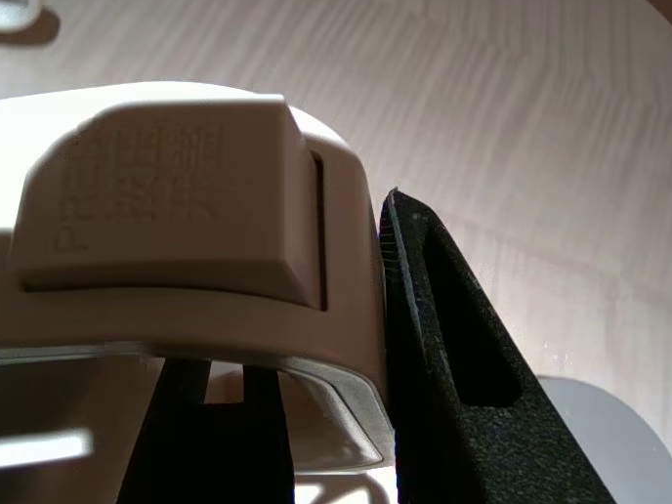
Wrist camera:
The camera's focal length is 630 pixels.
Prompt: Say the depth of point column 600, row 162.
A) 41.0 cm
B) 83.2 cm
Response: A

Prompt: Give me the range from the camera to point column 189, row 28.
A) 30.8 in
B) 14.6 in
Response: B

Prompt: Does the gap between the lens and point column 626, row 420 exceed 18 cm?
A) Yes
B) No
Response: A

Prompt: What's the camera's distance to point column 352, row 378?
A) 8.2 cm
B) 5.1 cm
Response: A

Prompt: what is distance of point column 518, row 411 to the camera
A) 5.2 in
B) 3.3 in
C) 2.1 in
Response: B

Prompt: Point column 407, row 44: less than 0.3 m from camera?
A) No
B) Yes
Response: A

